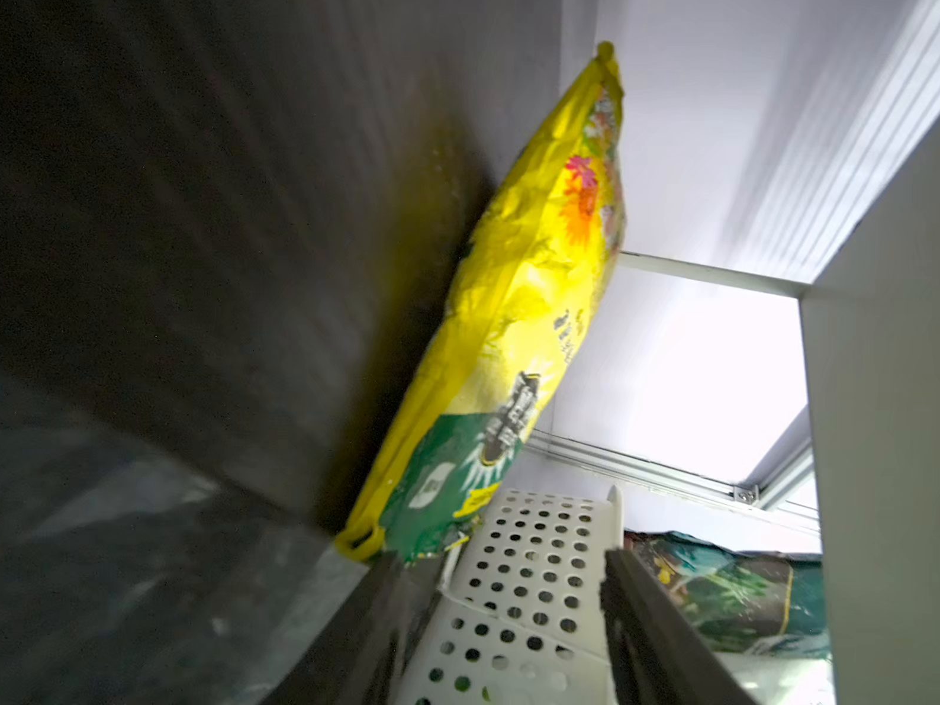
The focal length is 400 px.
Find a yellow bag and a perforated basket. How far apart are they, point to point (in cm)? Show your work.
Yellow bag: pixel (533, 271), depth: about 9.9 cm
Perforated basket: pixel (514, 644), depth: about 16.8 cm
Gap across the image: about 13.4 cm
Depth gap = 16.8 - 9.9 = 6.9 cm
Straight-line distance = sqrt(gap across the image^2 + depth gap^2) = sqrt(13.4^2 + 6.9^2) = 15.1 cm
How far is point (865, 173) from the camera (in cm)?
35.3
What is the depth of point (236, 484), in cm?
6.6
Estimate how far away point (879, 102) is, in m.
0.32
